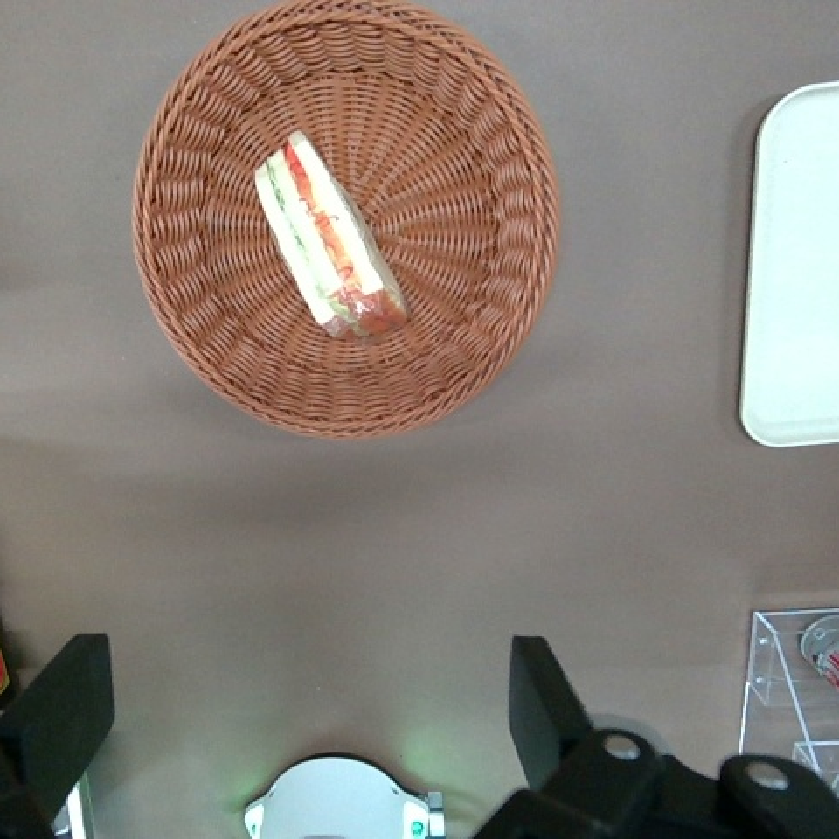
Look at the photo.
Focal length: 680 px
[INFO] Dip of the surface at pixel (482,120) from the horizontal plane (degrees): 64 deg
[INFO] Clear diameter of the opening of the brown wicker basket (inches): 10.8 in
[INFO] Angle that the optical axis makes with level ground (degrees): 72 deg
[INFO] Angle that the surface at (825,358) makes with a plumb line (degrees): 90 deg
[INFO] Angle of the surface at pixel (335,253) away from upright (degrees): 47 deg
